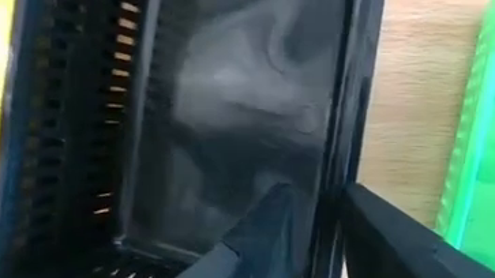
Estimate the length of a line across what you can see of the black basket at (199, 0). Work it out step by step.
Physical size ≈ 10.4 cm
Edge pixels: (8, 71), (363, 121)
Size in pixels = √((363 - 8)² + (121 - 71)²) = 359 px
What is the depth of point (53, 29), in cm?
14.1
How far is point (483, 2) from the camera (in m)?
0.214
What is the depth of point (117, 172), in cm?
18.8
